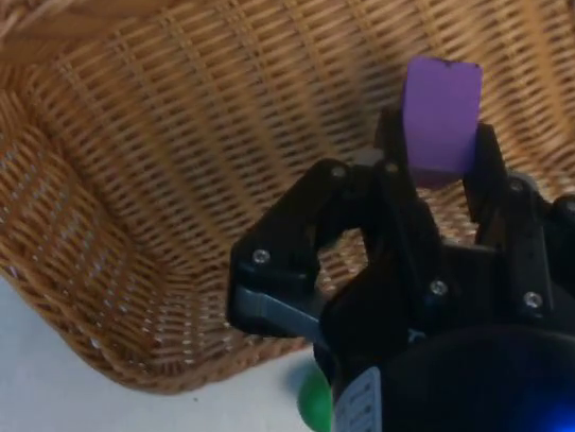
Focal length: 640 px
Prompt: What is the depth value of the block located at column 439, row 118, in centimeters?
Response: Approx. 21.6 centimeters

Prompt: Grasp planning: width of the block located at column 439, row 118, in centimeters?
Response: Approx. 2.5 centimeters

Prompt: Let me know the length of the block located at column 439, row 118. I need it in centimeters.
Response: Approx. 4.3 centimeters

